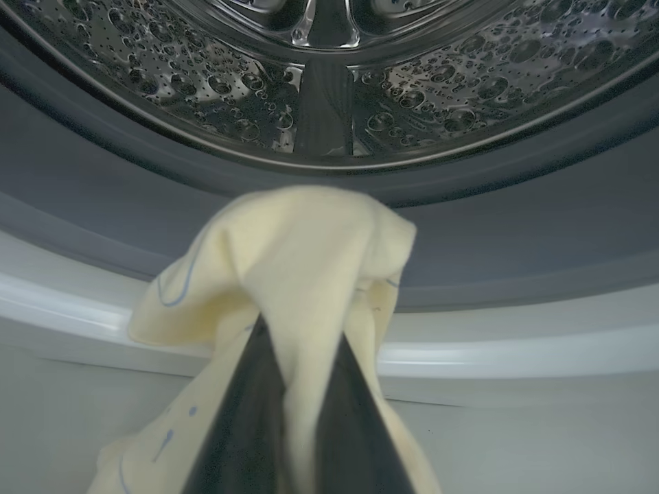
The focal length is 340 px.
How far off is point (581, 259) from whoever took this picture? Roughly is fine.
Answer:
~0.14 m
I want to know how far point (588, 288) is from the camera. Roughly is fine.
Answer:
~0.14 m
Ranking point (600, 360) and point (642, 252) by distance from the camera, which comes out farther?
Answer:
point (600, 360)
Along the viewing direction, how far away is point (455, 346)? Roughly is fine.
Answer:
~0.23 m
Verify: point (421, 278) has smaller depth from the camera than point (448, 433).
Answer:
yes
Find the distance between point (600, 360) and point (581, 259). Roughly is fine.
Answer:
~0.10 m
